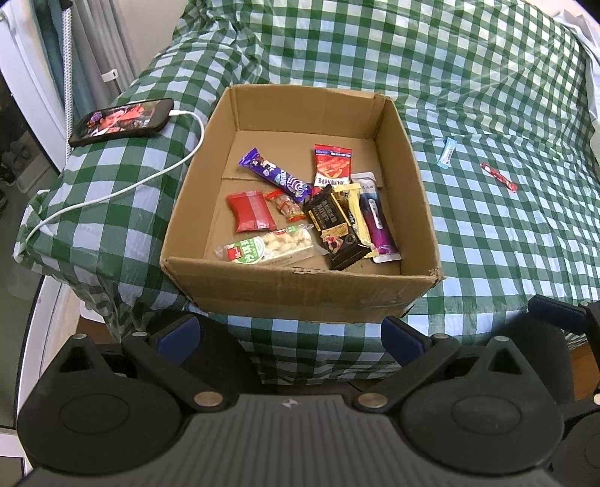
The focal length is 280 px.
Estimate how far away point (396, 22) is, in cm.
48.2
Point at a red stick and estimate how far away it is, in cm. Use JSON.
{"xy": [499, 177], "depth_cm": 49.2}
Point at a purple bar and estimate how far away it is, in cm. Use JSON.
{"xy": [275, 174], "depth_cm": 40.7}
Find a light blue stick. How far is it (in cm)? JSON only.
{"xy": [447, 151], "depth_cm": 51.9}
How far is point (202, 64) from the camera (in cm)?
43.3
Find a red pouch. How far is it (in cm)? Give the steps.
Pixel: (250, 211)
Opposite edges: (235, 217), (267, 207)
Apparent size = √((267 - 235)² + (217 - 207)²) = 34 px
Real size ≈ 4.9 cm
Depth = focal length · real size / apparent size = 280 · 4.9 / 34 = 40.4 cm
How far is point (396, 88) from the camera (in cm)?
59.5
